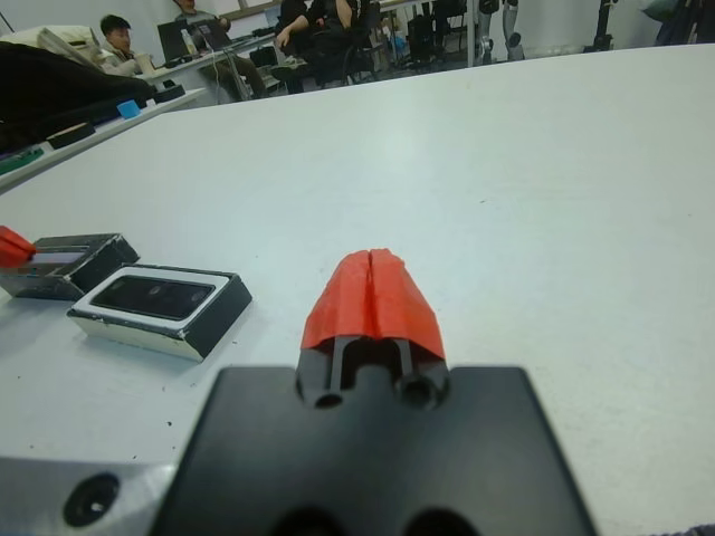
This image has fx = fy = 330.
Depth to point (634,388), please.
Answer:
0.119 meters
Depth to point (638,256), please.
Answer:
0.165 meters
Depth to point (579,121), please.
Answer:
0.304 meters
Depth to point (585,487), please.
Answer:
0.100 meters
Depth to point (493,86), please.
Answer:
0.445 meters
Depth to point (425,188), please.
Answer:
0.268 meters
